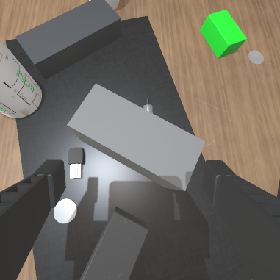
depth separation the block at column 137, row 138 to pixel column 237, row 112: 3.8 inches
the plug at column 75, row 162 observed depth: 8.6 inches
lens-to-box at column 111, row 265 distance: 7.3 inches
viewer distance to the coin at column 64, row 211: 8.7 inches
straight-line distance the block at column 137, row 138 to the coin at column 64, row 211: 4.7 inches
